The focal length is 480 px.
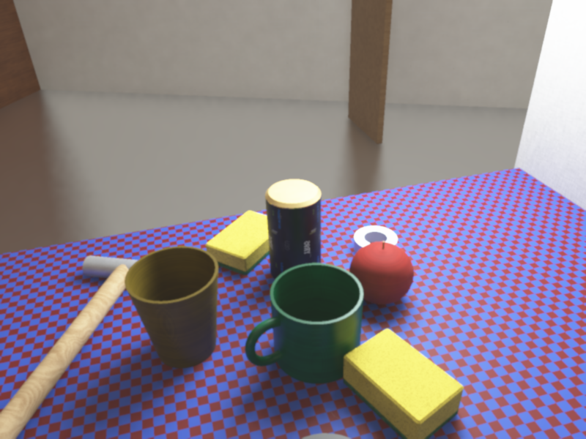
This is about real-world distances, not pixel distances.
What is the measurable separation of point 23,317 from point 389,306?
43.7cm

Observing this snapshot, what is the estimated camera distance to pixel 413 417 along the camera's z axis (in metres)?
0.406

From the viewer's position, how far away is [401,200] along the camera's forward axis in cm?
78.7

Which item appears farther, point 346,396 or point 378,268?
point 378,268

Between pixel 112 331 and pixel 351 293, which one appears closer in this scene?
pixel 351 293

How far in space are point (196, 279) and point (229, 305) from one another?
76 millimetres

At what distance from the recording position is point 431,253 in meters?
0.662

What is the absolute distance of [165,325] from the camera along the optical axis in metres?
0.461

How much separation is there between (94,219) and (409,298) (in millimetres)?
1811

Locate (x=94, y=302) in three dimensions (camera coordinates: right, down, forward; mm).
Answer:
(-229, 96, 560)

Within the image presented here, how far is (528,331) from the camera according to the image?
535 mm

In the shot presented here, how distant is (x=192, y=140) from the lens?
9.254 feet

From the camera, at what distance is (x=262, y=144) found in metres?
2.735

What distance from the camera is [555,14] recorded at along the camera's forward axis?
73.7 centimetres

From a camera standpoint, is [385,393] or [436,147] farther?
[436,147]

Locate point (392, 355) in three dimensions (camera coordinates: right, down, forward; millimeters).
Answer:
(95, 130, 462)

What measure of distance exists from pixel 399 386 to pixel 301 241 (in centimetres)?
20.4
